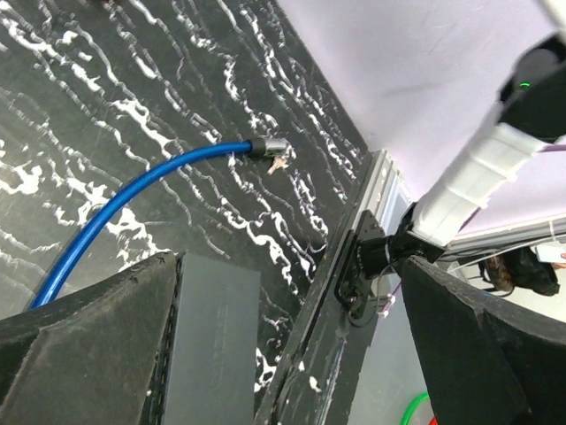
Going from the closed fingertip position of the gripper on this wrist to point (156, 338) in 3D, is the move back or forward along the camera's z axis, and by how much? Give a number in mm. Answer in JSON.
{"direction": "back", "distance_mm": 20}

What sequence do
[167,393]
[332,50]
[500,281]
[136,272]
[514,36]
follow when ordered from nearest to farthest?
[136,272] < [167,393] < [514,36] < [332,50] < [500,281]

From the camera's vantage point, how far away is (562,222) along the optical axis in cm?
74.5

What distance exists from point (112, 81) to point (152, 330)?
33.5 cm

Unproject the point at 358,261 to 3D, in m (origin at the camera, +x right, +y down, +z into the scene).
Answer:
(0.123, 0.080, 0.618)

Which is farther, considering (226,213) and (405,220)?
(405,220)

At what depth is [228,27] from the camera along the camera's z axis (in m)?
0.544

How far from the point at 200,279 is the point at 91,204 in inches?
4.67

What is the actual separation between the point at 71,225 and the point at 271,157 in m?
0.284

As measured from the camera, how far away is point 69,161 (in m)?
0.334

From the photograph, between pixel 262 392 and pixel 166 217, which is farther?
pixel 262 392

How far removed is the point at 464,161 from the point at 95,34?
420 millimetres

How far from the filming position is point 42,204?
0.310m

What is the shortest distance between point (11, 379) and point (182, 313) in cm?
29.8

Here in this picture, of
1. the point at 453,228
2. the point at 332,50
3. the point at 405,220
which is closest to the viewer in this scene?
the point at 453,228

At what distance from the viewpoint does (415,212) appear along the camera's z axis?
537 millimetres

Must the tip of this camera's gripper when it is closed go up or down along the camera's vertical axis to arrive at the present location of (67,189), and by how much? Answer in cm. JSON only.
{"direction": "up", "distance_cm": 3.8}

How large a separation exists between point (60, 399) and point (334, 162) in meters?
0.620

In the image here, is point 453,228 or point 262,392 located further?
point 453,228

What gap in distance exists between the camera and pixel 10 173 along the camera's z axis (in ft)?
0.978

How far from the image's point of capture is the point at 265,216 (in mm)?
502

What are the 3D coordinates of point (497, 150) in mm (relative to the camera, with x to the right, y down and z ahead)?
(233, -68, 408)

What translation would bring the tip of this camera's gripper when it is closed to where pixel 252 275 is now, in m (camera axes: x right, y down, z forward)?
(-0.035, 0.051, 0.274)

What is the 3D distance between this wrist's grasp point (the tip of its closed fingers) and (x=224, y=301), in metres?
0.256

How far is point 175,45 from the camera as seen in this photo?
0.460m

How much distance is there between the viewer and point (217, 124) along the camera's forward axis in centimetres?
47.9

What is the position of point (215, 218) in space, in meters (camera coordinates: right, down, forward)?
(-0.077, 0.007, 0.440)
